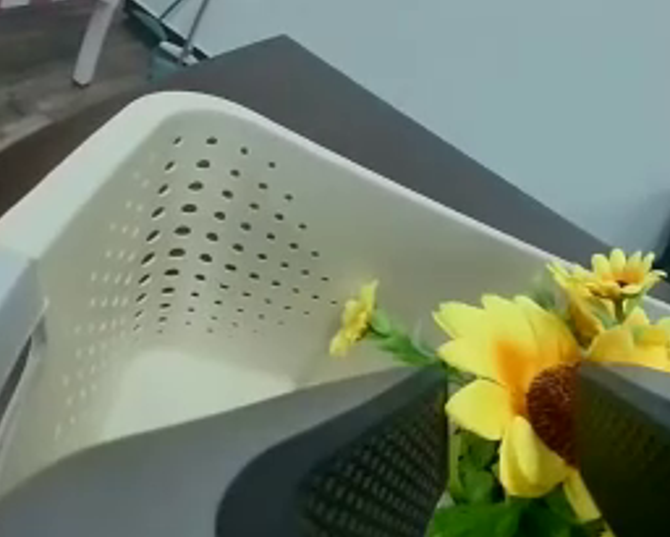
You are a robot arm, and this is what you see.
Operator: Depth to pixel 511,213, please. Use centimetres. Just the number.
Robot: 57.8
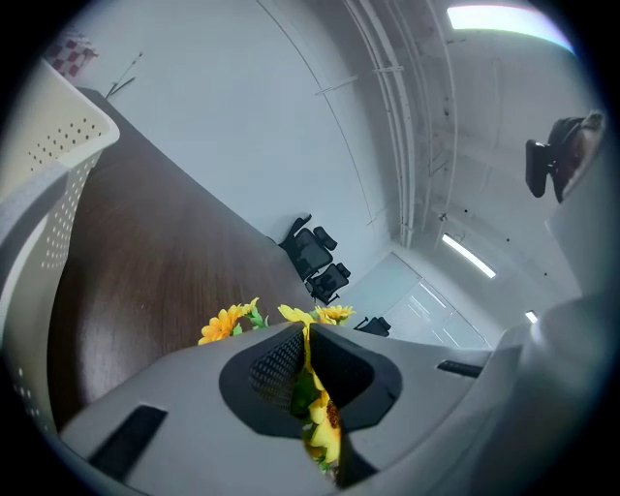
Operator: Depth to pixel 394,309, please. Use centimetres. Just the number.
Robot: 290.8
